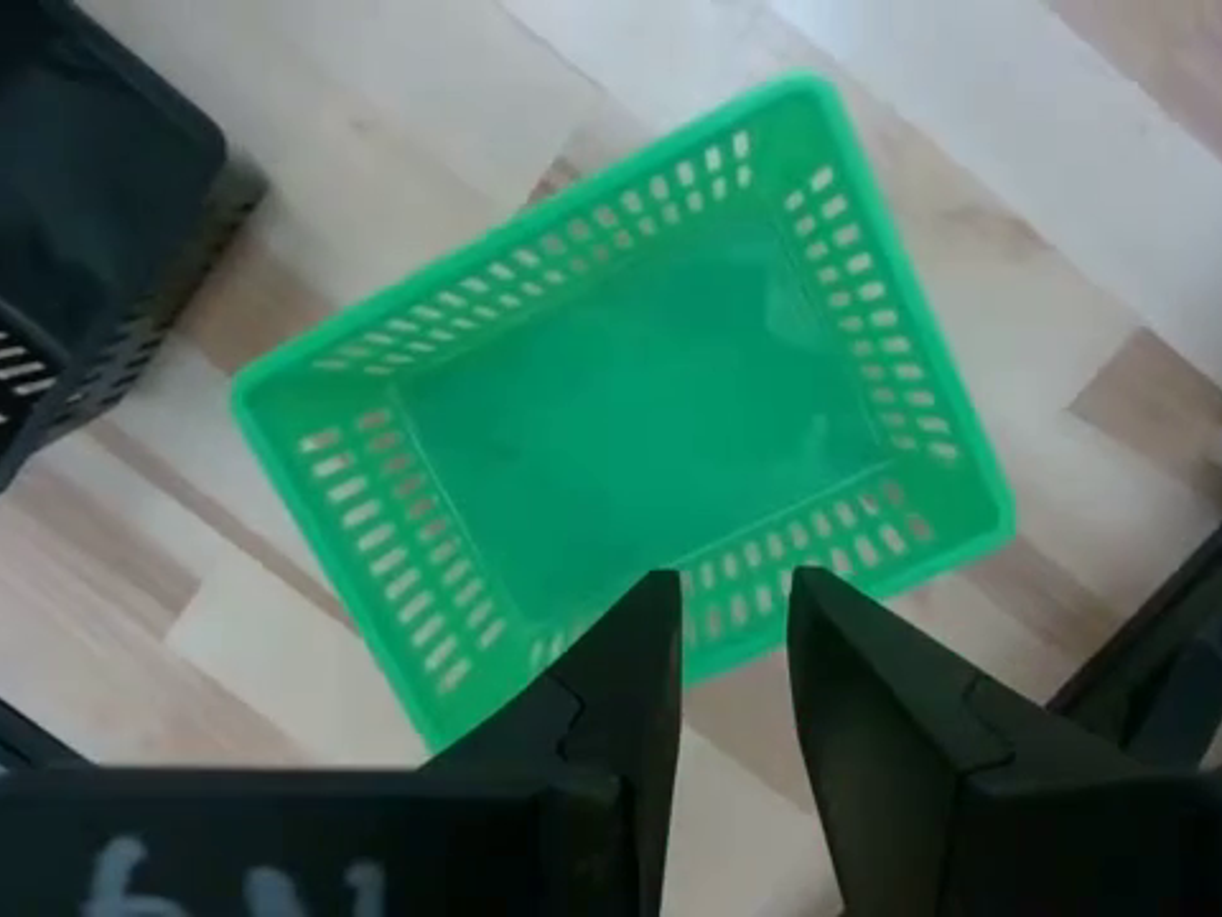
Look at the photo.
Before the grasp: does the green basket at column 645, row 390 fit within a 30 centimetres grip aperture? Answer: Yep.
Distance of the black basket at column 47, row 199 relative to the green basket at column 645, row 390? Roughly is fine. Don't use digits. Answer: Nineteen centimetres.
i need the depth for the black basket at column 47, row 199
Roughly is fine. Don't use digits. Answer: Twenty-five centimetres.
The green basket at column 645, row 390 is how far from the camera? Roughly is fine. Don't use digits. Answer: Twenty-five centimetres.
